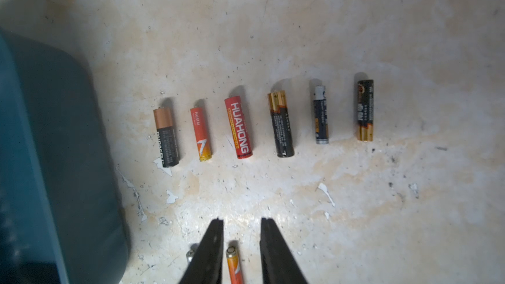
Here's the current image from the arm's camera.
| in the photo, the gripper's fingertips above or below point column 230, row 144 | below |
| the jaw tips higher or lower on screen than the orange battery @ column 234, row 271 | higher |
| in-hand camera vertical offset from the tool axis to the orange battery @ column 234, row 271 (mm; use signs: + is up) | -95 |
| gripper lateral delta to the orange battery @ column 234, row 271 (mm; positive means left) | 4 |
